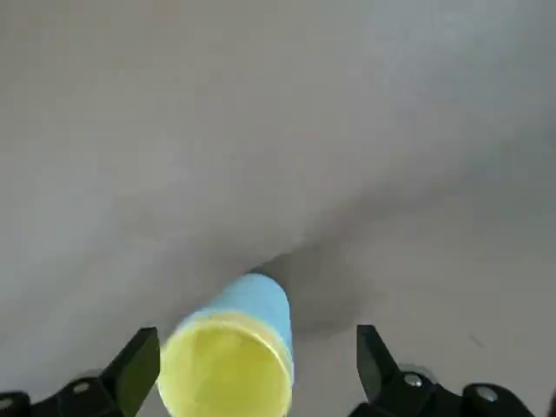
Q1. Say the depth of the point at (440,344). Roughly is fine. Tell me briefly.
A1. Depth: 11 in.

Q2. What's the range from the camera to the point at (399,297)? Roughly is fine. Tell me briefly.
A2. Estimated at 10 in.

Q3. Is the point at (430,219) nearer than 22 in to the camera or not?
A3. Yes

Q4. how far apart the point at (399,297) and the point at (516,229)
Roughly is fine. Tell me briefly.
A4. approx 4 in

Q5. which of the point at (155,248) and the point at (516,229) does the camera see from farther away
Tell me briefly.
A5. The farther one is the point at (155,248).

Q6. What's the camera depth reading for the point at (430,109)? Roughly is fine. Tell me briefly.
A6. I'd estimate 9 in.

